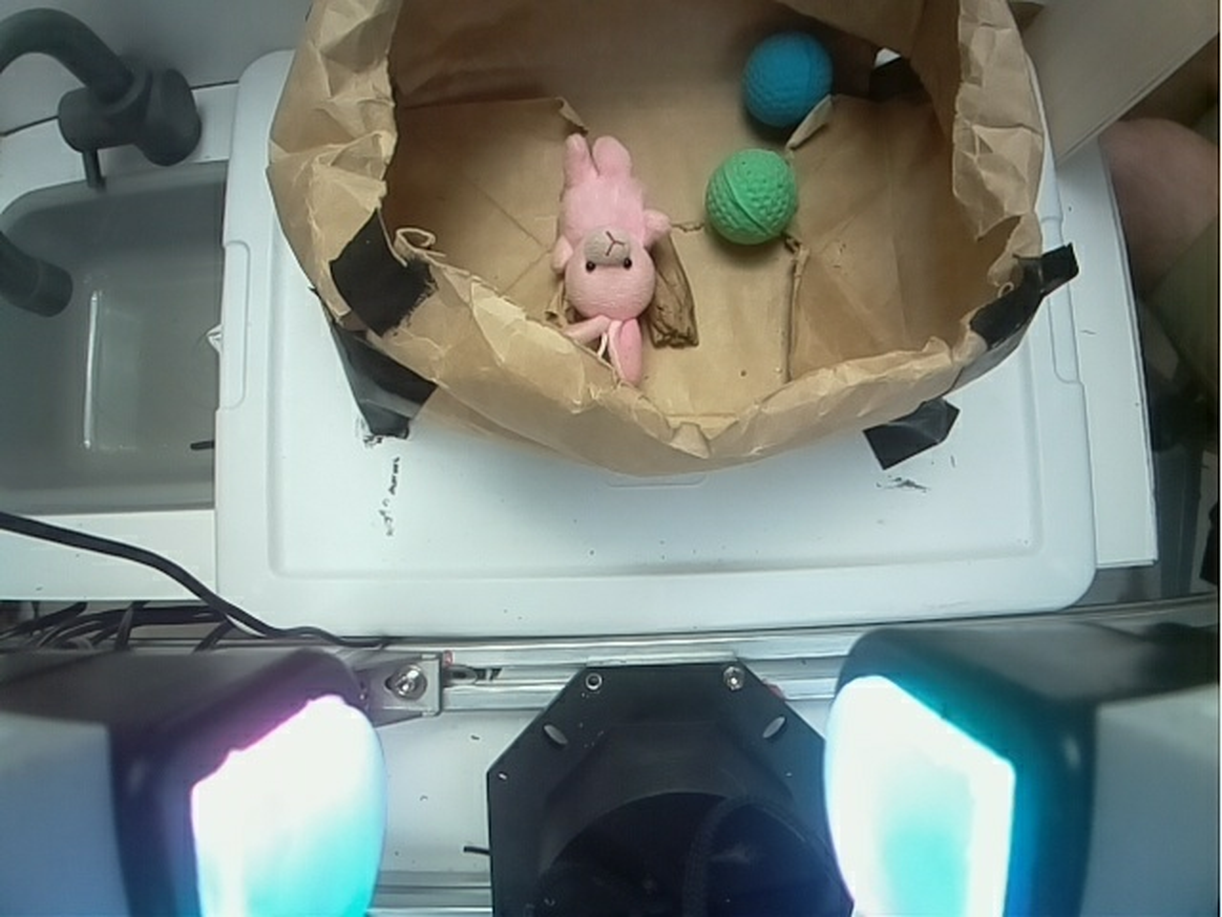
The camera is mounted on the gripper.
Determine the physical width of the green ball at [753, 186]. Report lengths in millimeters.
38 mm.
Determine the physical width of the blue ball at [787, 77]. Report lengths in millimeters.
40 mm.
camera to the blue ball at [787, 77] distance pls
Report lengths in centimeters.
27.1 cm.
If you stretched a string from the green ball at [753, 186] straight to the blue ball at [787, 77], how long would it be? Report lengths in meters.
0.060 m.
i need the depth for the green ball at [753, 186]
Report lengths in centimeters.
26.1 cm.
